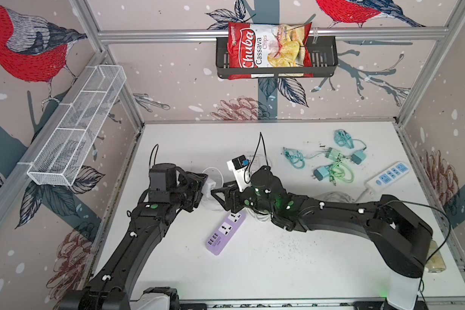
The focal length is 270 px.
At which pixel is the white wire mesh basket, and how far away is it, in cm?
(64, 154), 73.0 cm
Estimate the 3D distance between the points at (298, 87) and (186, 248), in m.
0.766
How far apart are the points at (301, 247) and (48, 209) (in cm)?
74.1
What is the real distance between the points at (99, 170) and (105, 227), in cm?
20.3
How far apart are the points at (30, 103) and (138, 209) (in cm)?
41.7
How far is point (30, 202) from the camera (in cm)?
69.3
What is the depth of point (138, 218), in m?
0.580
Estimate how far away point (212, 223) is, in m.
0.919
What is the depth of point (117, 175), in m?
1.122
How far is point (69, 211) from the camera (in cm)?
83.1
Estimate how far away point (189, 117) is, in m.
1.276
